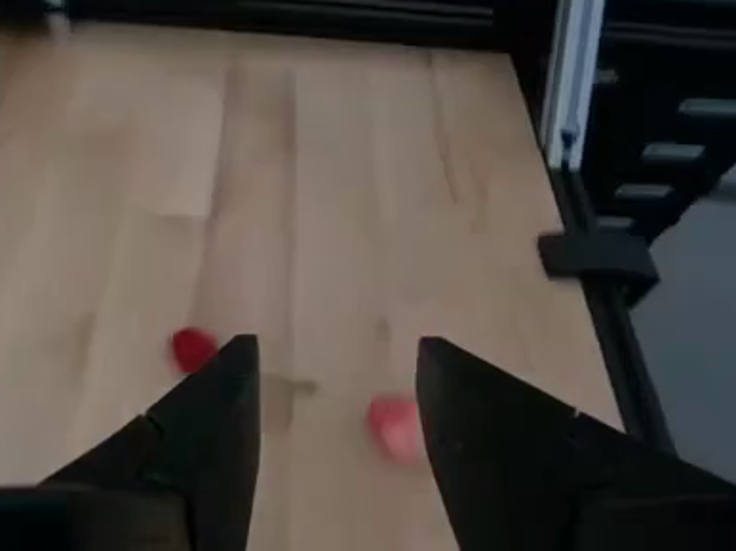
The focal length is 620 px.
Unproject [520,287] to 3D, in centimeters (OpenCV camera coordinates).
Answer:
(7.8, 0.6, 33.7)

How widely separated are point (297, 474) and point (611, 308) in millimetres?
186

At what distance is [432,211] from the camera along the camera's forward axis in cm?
35.7

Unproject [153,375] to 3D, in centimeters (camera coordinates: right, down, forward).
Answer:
(-9.6, 4.5, 26.7)

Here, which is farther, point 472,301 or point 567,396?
point 472,301

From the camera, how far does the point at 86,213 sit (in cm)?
31.1

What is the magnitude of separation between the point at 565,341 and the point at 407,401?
0.094 meters

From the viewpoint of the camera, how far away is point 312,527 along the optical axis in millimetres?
243

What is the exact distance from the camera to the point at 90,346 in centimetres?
26.9

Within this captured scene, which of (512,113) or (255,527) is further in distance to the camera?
(512,113)

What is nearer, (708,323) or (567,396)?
(567,396)

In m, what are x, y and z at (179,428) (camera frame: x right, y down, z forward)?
(-0.022, 0.018, 0.069)

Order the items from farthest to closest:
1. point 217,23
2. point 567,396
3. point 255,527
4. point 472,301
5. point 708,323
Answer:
point 708,323, point 217,23, point 472,301, point 567,396, point 255,527

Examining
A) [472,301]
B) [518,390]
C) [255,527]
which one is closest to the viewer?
[518,390]

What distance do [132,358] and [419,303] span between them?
0.469ft

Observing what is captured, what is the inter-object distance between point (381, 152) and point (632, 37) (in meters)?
0.219

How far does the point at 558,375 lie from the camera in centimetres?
30.8

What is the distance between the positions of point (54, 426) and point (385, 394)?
145mm

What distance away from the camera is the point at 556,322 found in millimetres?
327

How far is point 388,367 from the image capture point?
11.54 inches

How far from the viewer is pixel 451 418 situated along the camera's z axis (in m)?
0.092

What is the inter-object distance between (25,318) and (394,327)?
17.6cm

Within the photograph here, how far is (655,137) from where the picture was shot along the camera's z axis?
1.674 feet
